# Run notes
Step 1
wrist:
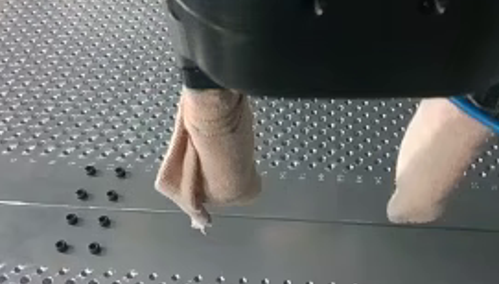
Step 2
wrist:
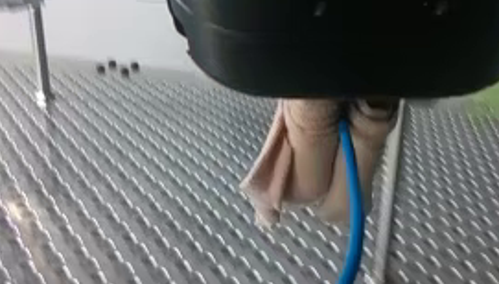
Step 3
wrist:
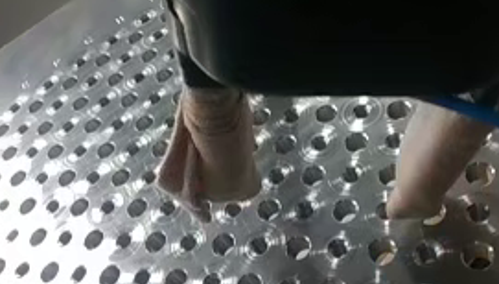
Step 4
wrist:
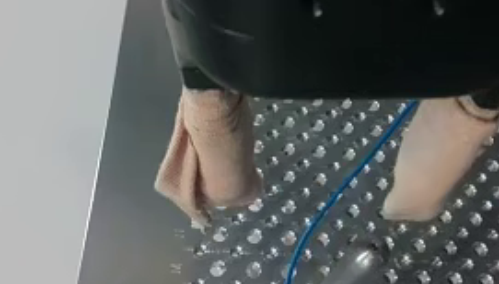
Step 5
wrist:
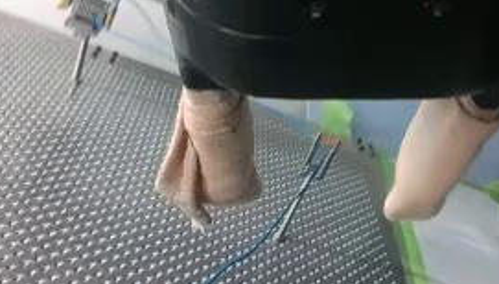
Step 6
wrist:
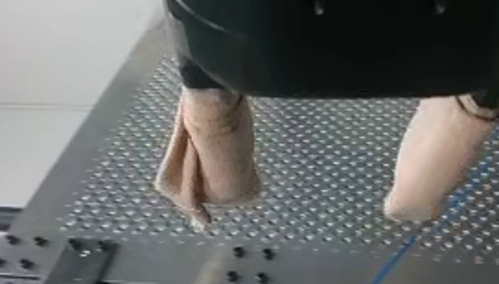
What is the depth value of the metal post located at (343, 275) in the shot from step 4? 17.3cm
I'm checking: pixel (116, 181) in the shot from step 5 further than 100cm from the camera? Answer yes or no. No
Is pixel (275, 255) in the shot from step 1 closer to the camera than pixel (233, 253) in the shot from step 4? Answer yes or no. No
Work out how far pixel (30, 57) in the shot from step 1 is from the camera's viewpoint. 72.8cm
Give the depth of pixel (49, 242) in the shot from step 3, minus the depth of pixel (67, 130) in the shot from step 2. -28.0cm
